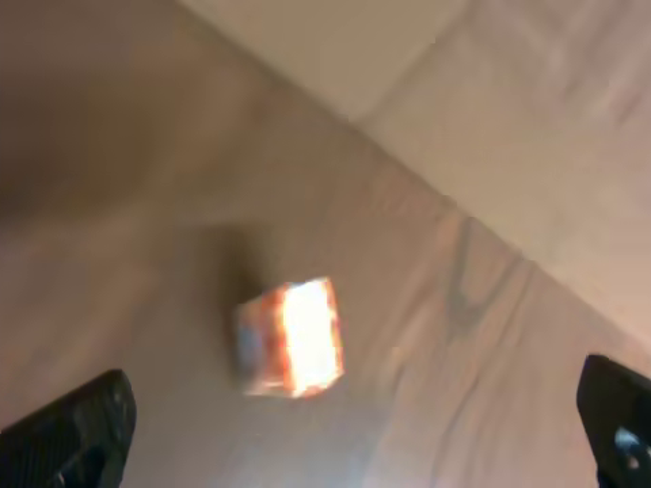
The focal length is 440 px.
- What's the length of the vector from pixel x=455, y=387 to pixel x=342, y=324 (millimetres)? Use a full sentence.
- The 3D distance between pixel x=455, y=387 and pixel x=342, y=324 comes to 100 mm.
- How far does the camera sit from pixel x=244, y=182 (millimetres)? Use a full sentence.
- By my estimate, pixel x=244, y=182 is 272 mm from the camera.
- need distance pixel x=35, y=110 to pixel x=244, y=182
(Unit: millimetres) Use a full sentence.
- The distance separating pixel x=35, y=110 and pixel x=244, y=182 is roughly 111 mm.
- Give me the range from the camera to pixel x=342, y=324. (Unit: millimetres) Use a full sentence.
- The distance between the lens and pixel x=342, y=324 is 280 mm.
